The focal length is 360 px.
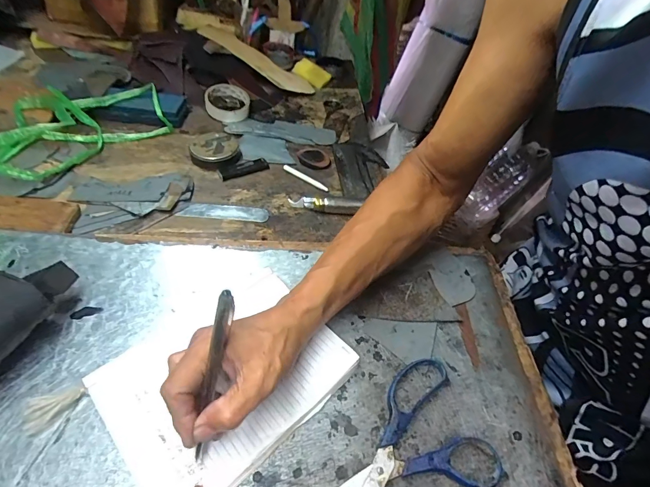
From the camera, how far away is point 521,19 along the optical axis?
23.1cm

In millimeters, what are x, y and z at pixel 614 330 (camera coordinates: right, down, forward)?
(225, 68, 278)

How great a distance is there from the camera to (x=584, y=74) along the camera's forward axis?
0.650 feet

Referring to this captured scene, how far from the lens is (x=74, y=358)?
13.04 inches

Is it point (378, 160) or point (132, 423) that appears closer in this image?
point (132, 423)

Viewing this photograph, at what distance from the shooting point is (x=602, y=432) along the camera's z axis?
411 millimetres

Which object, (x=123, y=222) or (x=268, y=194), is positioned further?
(x=268, y=194)

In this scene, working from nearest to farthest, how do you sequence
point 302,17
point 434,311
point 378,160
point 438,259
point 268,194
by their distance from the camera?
point 434,311 < point 438,259 < point 268,194 < point 378,160 < point 302,17

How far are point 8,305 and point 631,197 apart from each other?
458 millimetres

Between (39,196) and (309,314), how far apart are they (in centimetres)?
43.8

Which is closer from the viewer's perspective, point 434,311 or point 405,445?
point 405,445

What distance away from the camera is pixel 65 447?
285mm

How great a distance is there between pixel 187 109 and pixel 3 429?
22.77 inches

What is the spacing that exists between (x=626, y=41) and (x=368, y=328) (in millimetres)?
294

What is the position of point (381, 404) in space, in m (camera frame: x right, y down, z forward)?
(0.052, 0.149, 0.329)

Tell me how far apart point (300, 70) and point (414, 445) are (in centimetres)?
80.5

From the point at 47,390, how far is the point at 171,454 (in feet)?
0.421

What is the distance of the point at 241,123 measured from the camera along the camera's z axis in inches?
27.70

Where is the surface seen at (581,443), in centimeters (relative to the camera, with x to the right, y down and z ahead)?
(30.9, 24.1, 43.0)

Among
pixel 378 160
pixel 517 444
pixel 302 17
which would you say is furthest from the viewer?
pixel 302 17

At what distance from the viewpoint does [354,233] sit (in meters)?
0.361

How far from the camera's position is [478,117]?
29.3cm

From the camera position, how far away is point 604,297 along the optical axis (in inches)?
11.60
